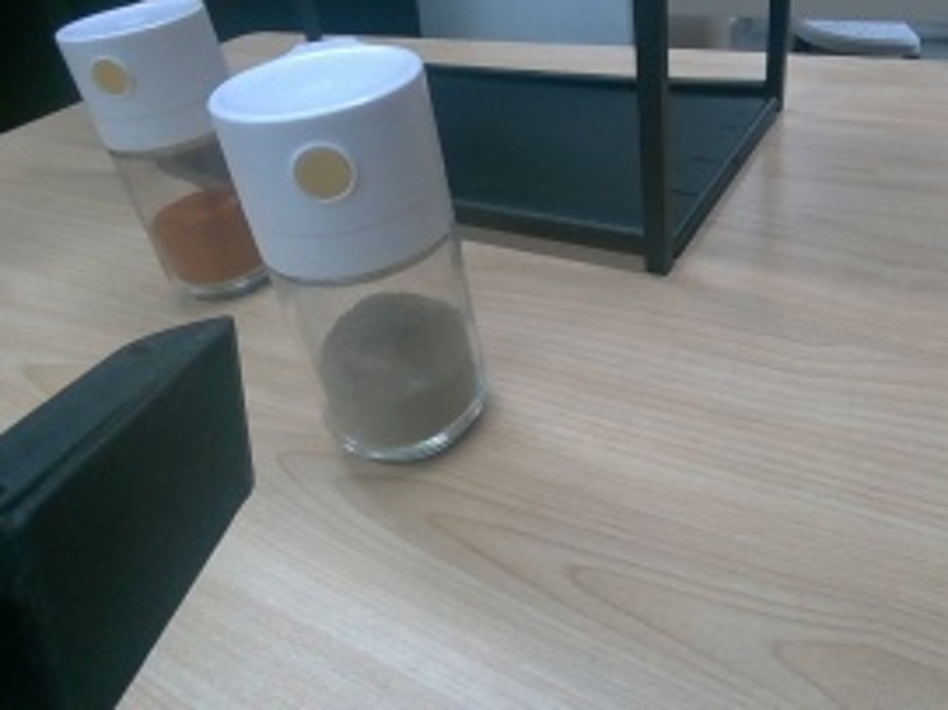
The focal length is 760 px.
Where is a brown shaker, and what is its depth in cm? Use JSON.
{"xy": [365, 267], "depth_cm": 24.6}
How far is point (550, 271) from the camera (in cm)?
40.8
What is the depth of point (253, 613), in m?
0.250
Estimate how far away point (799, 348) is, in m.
0.333
